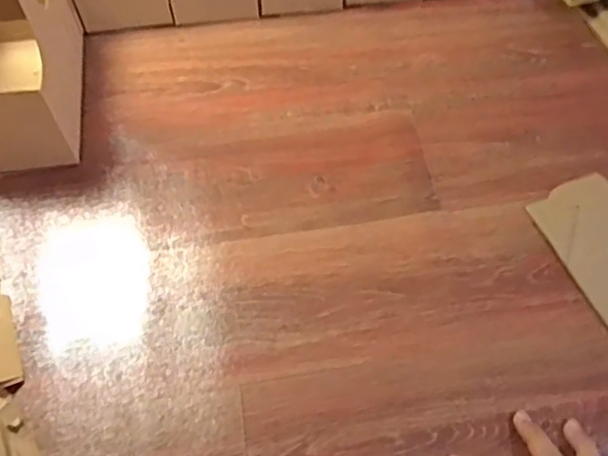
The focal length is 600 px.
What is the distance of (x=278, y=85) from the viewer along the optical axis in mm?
627

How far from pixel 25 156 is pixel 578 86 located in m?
0.533

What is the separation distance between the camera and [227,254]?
515 mm

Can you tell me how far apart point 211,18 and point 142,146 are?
18.4cm

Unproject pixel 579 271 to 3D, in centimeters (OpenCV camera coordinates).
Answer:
(23.1, 3.7, 48.4)

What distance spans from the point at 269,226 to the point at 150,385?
16.3cm

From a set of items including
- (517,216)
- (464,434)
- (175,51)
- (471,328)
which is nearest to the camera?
(464,434)

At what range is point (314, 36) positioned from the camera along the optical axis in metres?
0.670

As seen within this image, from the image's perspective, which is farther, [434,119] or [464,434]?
[434,119]

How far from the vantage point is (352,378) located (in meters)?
0.449

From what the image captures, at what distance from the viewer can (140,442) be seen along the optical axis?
433 mm

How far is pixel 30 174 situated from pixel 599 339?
1.679 ft

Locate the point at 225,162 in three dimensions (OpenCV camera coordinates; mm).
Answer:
(-70, -60, 573)

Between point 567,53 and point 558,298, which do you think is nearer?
point 558,298

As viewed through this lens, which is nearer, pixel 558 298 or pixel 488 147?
pixel 558 298

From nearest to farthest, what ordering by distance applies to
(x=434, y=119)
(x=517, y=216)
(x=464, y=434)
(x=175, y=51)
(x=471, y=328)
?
(x=464, y=434)
(x=471, y=328)
(x=517, y=216)
(x=434, y=119)
(x=175, y=51)

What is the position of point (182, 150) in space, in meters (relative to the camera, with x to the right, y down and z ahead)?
(-0.112, -0.072, 0.585)

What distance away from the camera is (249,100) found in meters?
0.617

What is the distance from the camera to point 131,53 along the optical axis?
66.6cm

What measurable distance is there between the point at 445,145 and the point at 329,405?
276 millimetres

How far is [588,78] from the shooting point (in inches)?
24.10

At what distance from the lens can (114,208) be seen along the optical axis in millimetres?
549

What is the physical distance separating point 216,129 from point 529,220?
0.305 metres
